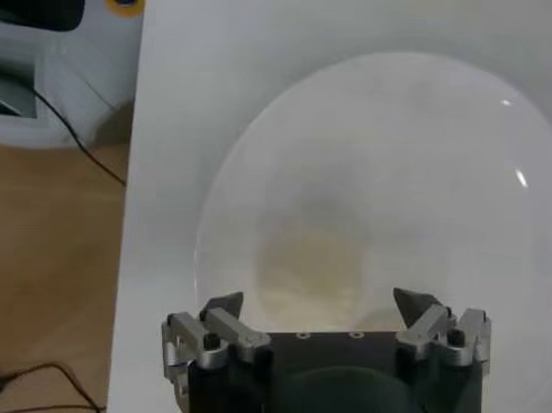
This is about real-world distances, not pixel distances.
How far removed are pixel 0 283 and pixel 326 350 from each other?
3.706 feet

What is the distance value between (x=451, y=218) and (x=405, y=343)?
17.4 centimetres

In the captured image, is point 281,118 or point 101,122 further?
point 101,122

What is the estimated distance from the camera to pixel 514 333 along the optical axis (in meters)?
0.298

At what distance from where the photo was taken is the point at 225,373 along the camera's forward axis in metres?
0.144

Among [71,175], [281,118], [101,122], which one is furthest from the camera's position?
[71,175]

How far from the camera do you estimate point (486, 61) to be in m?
0.291

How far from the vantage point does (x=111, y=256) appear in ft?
3.350

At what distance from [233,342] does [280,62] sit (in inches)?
8.17

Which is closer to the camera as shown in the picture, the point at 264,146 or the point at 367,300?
the point at 264,146

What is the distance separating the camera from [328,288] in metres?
0.285

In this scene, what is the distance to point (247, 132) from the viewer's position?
25.2 centimetres

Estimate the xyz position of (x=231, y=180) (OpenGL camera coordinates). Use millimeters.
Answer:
(-30, 18, -258)

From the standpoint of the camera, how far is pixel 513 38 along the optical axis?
0.292 metres

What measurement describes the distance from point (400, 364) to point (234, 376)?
0.216 feet

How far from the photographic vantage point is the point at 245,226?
27.0cm

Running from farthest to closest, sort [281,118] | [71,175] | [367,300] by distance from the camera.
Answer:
[71,175], [367,300], [281,118]

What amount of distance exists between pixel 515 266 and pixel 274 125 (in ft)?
0.758

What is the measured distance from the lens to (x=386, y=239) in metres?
0.287

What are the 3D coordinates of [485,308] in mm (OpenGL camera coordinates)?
(177, -86, -297)

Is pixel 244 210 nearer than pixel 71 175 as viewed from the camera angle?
Yes

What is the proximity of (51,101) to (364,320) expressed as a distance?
0.750 metres

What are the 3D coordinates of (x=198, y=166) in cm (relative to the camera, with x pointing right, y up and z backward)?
(-5.6, 2.9, -27.8)
